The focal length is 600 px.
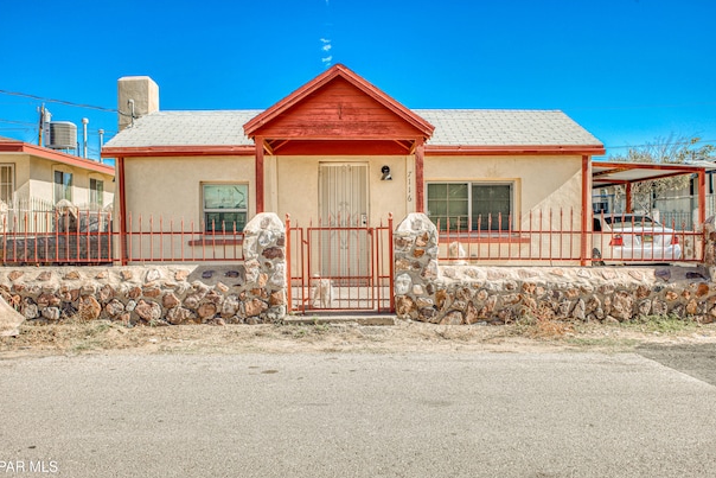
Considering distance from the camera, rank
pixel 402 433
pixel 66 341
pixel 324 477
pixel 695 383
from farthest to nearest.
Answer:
pixel 66 341 > pixel 695 383 > pixel 402 433 > pixel 324 477

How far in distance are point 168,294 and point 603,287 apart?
6.27 metres

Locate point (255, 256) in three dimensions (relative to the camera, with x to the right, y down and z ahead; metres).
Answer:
(-1.45, 0.25, 8.45)

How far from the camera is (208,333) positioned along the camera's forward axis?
802cm

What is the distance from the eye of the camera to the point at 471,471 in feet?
11.8

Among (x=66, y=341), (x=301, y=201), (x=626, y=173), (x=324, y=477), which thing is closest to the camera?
(x=324, y=477)

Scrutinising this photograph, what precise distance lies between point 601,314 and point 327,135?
5.05 meters

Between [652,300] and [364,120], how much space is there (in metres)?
5.23

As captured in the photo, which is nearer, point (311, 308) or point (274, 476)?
point (274, 476)

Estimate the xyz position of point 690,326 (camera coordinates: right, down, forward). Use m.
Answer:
(4.66, 1.23, 8.44)

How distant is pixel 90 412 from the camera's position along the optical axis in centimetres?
470

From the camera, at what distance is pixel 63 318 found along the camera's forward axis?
849cm

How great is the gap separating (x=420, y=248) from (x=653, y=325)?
3428mm

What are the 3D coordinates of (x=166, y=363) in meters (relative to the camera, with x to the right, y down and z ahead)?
(-2.06, 1.34, 6.44)

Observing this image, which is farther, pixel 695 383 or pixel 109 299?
pixel 109 299

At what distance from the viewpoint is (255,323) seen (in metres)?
8.46

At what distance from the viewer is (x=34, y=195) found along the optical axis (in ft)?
56.2

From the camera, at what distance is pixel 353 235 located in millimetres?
12148

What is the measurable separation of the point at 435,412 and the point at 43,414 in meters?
3.04

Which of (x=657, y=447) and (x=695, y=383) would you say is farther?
(x=695, y=383)

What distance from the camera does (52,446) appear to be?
3.96m

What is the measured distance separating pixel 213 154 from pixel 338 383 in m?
7.74

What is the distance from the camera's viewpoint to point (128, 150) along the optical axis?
11974mm
